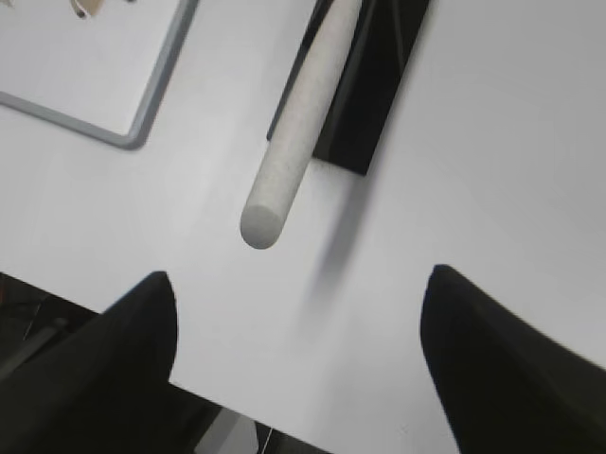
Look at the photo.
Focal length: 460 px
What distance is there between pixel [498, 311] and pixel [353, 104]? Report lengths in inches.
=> 10.5
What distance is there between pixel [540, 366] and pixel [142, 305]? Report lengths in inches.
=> 3.0
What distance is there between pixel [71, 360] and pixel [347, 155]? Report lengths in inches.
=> 11.0
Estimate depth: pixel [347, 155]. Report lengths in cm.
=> 34.1
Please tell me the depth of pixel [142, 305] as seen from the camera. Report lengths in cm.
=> 9.8
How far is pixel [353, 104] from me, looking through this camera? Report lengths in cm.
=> 34.1
